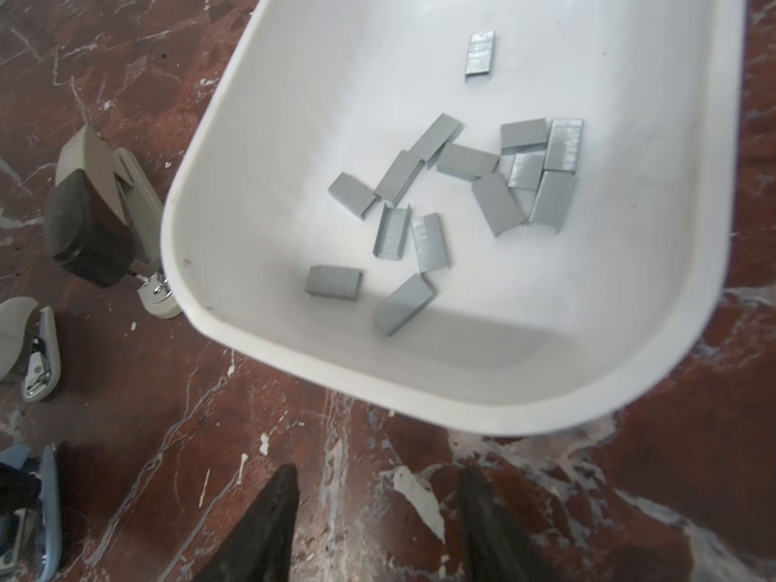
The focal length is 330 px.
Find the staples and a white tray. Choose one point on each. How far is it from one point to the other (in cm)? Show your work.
Staples: at (497, 202), depth: about 14.8 cm
White tray: at (474, 403), depth: about 7.3 cm
Difference across the image: about 7.0 cm
Depth difference = 14.8 - 7.3 = 7.5 cm
Straight-line distance = sqrt(difference across the image^2 + depth difference^2) = sqrt(7.0^2 + 7.5^2) = 10.3 cm
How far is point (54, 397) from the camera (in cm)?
20.5
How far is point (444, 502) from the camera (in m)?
0.125
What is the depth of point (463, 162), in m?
0.158
